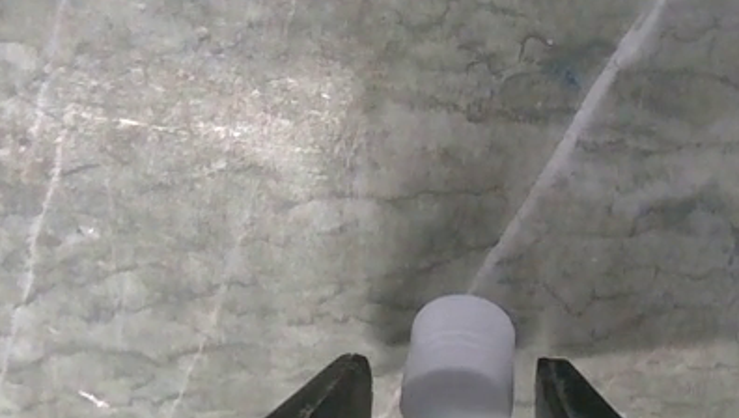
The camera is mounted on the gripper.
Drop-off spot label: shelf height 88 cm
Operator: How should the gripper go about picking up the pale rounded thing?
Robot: Close the fingers gently and evenly on its opposite sides so it doesn't slip.
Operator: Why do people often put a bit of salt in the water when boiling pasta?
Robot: It seasons the pasta from within as it cooks.
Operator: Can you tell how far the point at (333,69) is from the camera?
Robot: approximately 13.2 cm
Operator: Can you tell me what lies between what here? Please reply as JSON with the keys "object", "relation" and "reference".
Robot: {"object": "pale rounded object", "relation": "between", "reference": "two dark gripper fingers"}
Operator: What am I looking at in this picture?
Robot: A pale, smooth, rounded object sits between two dark gripper fingers, over a worn grey-green surface with cracks and whitish streaks.
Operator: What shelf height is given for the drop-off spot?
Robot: 88 cm
